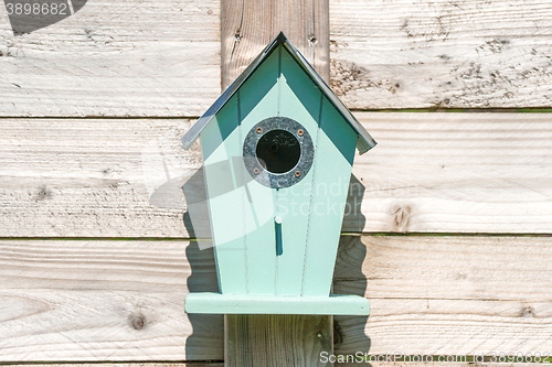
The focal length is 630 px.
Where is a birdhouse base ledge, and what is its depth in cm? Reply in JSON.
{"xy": [275, 304], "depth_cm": 51.8}
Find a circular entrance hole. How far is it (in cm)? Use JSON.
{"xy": [278, 151], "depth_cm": 55.5}
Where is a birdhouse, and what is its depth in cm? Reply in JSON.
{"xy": [277, 190], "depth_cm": 54.5}
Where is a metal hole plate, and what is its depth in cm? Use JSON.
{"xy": [258, 165], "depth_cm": 54.3}
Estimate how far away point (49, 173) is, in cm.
65.7
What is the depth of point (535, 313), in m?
0.66
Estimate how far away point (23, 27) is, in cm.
66.2
